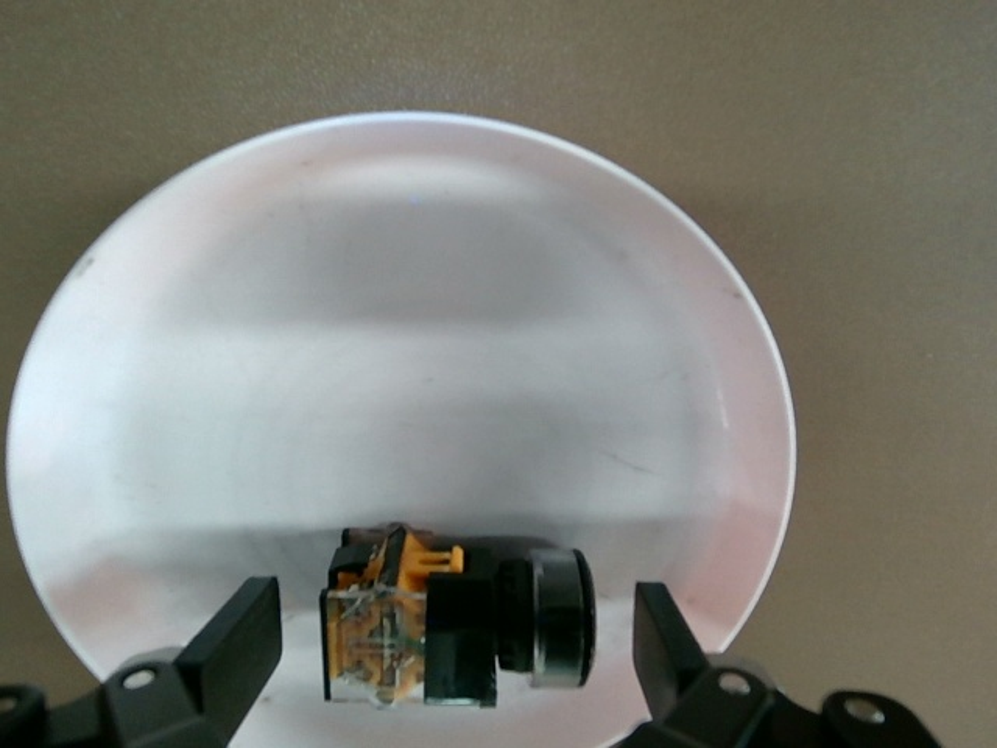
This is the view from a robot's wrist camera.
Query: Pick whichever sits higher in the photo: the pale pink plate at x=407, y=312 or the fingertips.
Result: the pale pink plate at x=407, y=312
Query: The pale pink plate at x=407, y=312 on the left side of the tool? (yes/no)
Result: yes
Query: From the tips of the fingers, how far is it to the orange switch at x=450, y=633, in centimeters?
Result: 2.0 centimeters
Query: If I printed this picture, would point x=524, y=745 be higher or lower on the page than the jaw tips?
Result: lower
